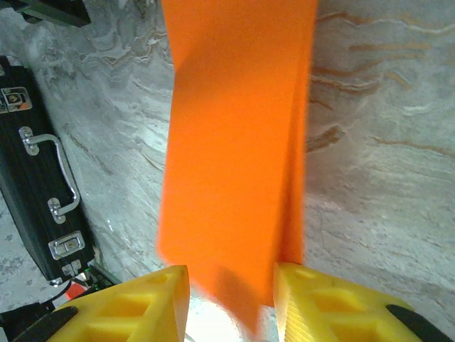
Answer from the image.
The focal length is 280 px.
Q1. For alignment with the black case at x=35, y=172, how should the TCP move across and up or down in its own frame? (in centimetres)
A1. The alignment correction needed for the black case at x=35, y=172 in the gripper's frame is 24.3 centimetres to the left and 7.7 centimetres down.

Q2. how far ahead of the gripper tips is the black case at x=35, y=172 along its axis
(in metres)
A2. Projected onto the approach axis, the distance from the fingertips to the black case at x=35, y=172 comes to 0.244 metres.

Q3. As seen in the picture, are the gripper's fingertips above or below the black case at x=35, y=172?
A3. The gripper's fingertips appear below the black case at x=35, y=172 in the picture.

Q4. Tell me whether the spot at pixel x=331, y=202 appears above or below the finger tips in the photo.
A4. In the photo, the spot at pixel x=331, y=202 is above the finger tips.

